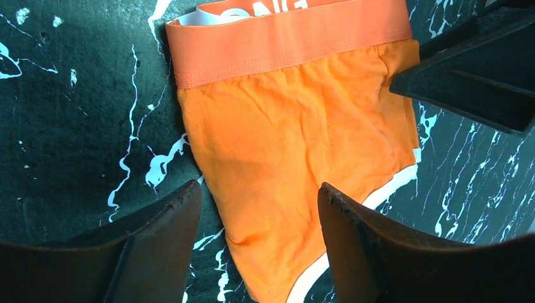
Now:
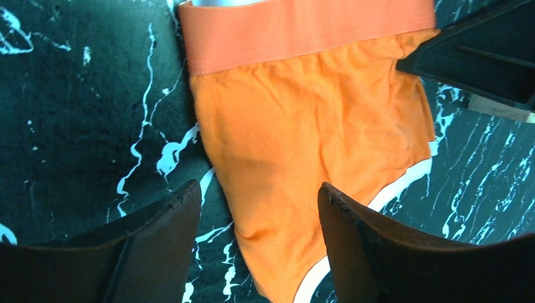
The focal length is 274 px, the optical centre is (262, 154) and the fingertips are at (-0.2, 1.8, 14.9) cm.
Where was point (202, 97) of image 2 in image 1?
[190, 109]
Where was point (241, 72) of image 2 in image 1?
[227, 85]
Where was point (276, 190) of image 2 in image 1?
[265, 196]
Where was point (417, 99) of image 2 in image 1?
[400, 107]
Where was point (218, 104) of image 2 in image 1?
[206, 115]
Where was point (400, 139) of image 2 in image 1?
[383, 143]
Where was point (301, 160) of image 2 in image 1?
[288, 166]
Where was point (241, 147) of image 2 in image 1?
[229, 155]
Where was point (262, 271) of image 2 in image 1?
[253, 276]
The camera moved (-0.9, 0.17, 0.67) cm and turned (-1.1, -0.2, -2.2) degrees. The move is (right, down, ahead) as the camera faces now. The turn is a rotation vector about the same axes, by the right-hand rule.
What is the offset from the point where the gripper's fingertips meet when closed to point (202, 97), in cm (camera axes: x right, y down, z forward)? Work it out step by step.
In image 1: (190, 109)
Lens distortion: small
Without the rotation = (190, 109) rotated by (1.1, 0.2, 2.2) degrees = (193, 101)
Shift in x = 193 - 202 = -9 px, too small to triangulate
Estimated depth ~ 14.3 cm
Right of the camera = (x - centre x) * depth / focal length = (202 - 262) * 14.3 / 274 = -3.1 cm
Down from the camera = (y - centre y) * depth / focal length = (97 - 154) * 14.3 / 274 = -3.0 cm
Offset = (right, down, depth) - fingertips = (-3.1, -3.0, 14.3) - (-0.2, 1.8, 14.9) = (-2.9, -4.8, -0.6) cm
Is that point where the fingertips would close? no
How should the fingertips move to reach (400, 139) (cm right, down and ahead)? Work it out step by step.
In image 1: (383, 143)
Lens distortion: small
Without the rotation = (383, 143) rotated by (1.1, 0.2, 2.2) degrees = (385, 142)
Shift in x = 385 - 400 = -15 px
Pixels from centre = 385 - 262 = 123 px
Depth = (focal length * move right - pixels from centre * move ahead) / shift = (274 * (-0.9) - 123 * 0.67) / (-15) = (-246.6 - 82.41) / (-15) = -329.01 / (-15) = 21.9 cm
Right of the camera = (x - centre x) * depth / focal length = (400 - 262) * 21.9 / 274 = 11.0 cm
Down from the camera = (y - centre y) * depth / focal length = (139 - 154) * 21.9 / 274 = -1.2 cm
Offset = (right, down, depth) - fingertips = (11.0, -1.2, 21.9) - (-0.2, 1.8, 14.9) = (11.2, -3.0, 7.0) cm
Is that point where the fingertips would close? no
